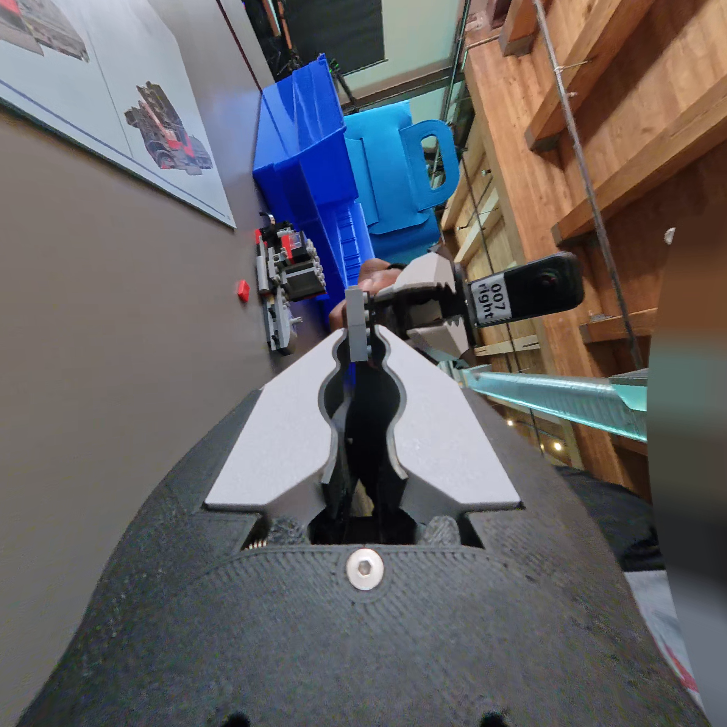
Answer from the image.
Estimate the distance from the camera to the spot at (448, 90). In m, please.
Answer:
4.61
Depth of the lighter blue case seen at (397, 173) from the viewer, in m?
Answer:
0.66
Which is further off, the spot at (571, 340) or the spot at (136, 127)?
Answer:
spot at (571, 340)
